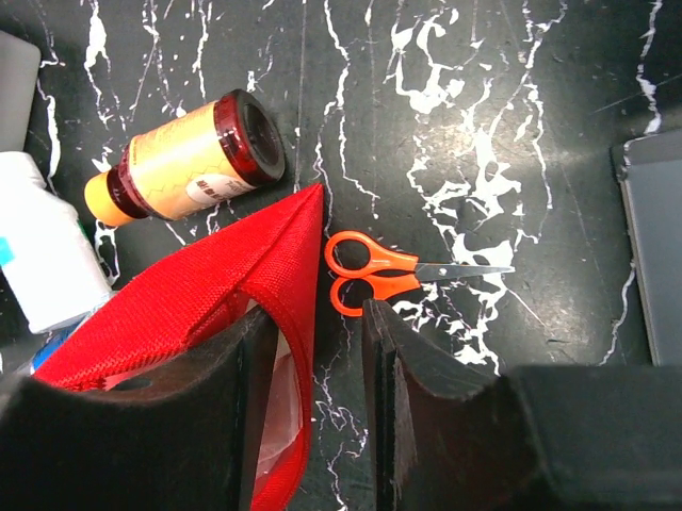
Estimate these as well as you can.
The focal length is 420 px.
Camera distance of the spot at pixel 498,113 (centimeters)? A rough figure will do. -> The spot at pixel 498,113 appears at a camera distance of 19 centimeters.
checking depth order, the white bottle near 43,257 or the amber pill bottle near 193,160 nearer the camera? -> The white bottle near 43,257 and the amber pill bottle near 193,160 differ in depth, and the closer of them is the amber pill bottle.
What's the depth to the spot at pixel 62,252 (centimeters)? A rough figure will do. -> The spot at pixel 62,252 is at a depth of 23 centimeters.
Determine the distance from the amber pill bottle near 193,160 to the spot at pixel 281,137. (in centimeters) A rough figure will do. -> The 3D distance between the amber pill bottle near 193,160 and the spot at pixel 281,137 comes to 5 centimeters.
The spot at pixel 68,305 is how far from the camera (centimeters)? A rough figure will do. -> The spot at pixel 68,305 lies at roughly 23 centimeters from the camera.
Can you estimate how far the white bottle near 43,257 is from the spot at pixel 125,121 (centimeters)? A rough figure will do. -> The direct distance between the spot at pixel 125,121 and the white bottle near 43,257 works out to 9 centimeters.
